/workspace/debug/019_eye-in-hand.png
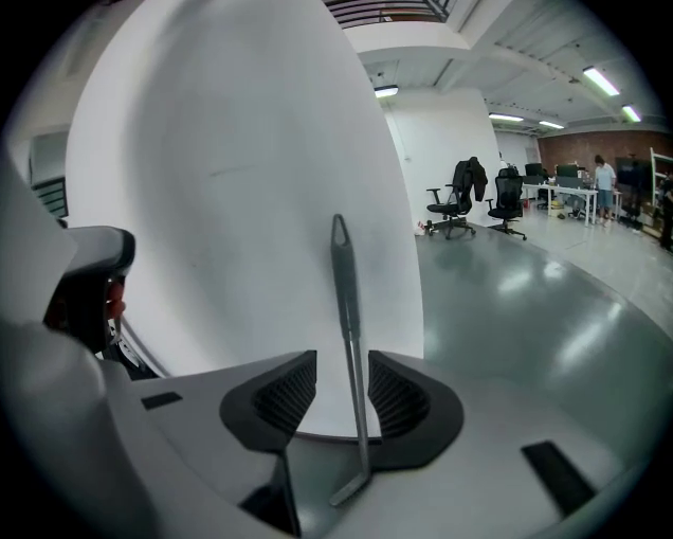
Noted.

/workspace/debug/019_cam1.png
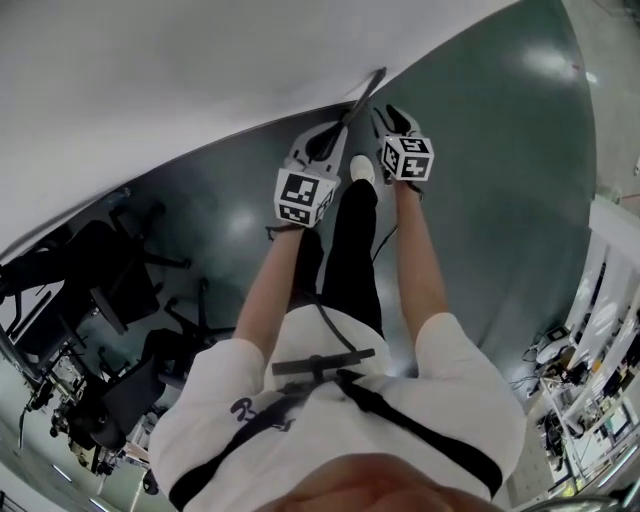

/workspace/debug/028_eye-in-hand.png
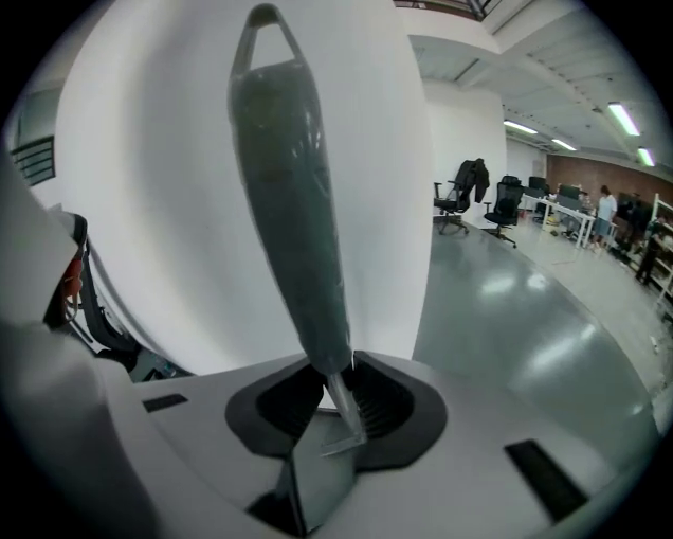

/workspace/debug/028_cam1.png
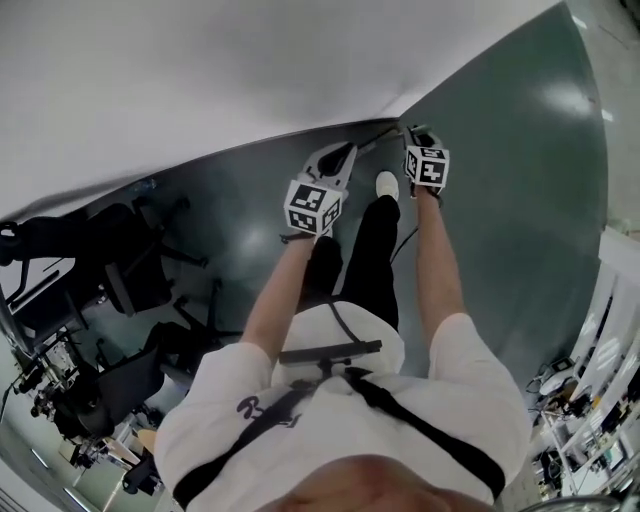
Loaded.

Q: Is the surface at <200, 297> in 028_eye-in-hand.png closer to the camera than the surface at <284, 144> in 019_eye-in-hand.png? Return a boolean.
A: false
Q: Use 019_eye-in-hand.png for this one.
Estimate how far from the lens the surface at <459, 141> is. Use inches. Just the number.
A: 77.7
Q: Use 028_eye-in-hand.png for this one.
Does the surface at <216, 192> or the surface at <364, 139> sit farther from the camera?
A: surface at <216, 192>
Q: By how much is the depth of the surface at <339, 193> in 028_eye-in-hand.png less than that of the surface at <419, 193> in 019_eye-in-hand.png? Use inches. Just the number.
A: 90.9
